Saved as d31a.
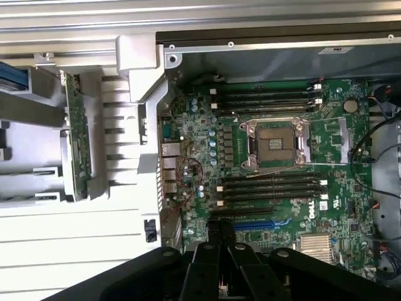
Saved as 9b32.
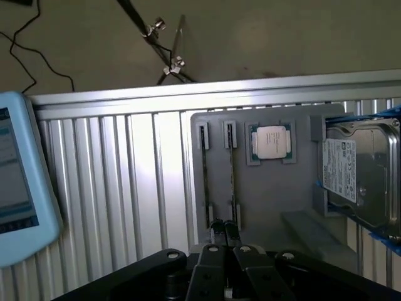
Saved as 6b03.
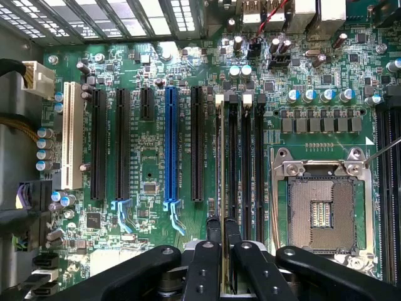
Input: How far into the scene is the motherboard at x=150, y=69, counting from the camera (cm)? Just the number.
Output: 20.6
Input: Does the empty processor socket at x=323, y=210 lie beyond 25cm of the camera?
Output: no
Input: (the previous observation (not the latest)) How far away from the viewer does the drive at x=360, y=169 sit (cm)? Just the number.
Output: 22.7
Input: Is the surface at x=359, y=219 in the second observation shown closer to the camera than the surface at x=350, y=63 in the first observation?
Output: yes
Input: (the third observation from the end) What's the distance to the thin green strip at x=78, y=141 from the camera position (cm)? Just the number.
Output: 31.5
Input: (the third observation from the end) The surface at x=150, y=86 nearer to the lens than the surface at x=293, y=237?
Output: yes
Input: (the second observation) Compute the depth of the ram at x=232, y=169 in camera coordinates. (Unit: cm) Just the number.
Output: 33.1
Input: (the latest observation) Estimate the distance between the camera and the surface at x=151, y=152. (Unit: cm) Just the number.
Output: 20.2
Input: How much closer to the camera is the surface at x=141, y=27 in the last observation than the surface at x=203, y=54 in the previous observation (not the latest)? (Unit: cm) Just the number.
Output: 97.3
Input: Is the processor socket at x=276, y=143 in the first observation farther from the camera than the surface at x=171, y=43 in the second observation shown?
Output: no
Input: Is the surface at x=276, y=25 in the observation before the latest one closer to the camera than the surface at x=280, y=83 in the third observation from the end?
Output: no
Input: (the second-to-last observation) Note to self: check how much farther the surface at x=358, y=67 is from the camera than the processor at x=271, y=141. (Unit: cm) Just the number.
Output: 81.5
